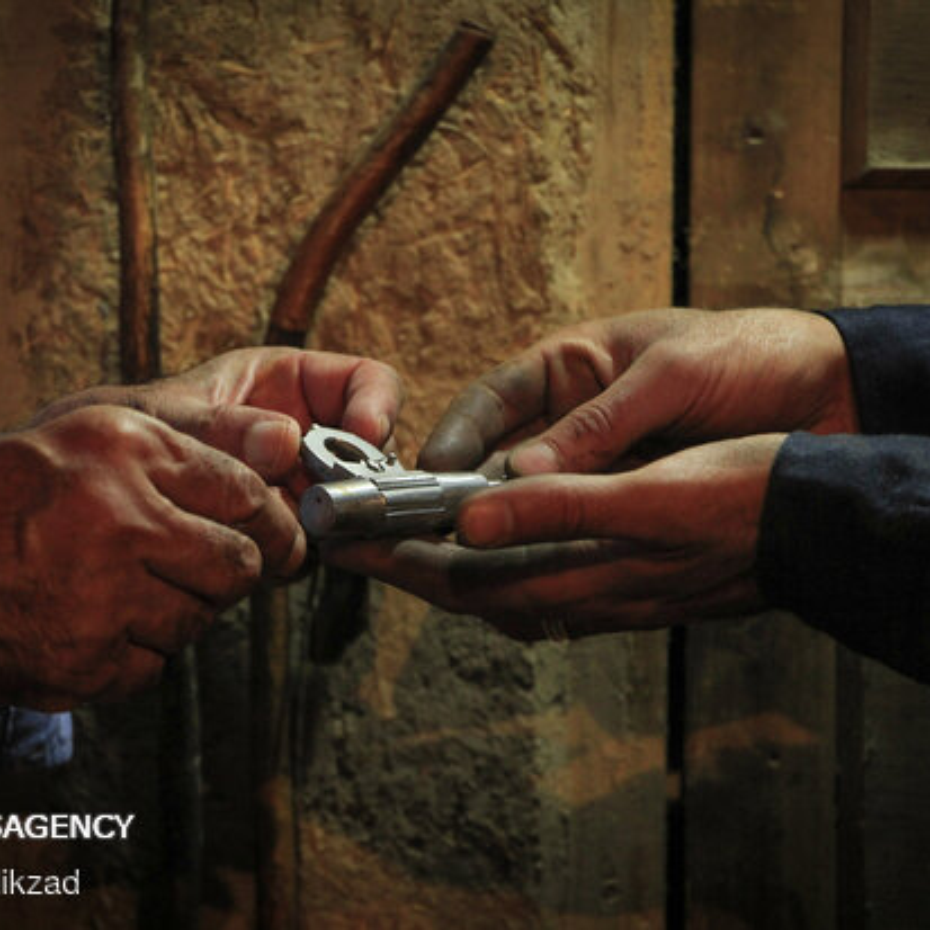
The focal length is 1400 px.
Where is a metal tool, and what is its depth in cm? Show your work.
Pixel: (377, 489)
Edges: (309, 469), (498, 483)
Size in the image = √((498 - 309)² + (483 - 469)²) = 190 px
Real size ≈ 7.5 cm
Distance = focal length · real size / size in the image = 1400 · 7.5 / 190 = 55.3 cm
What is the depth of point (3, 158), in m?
0.72
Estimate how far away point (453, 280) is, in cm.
71.5
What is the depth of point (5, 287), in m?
0.72
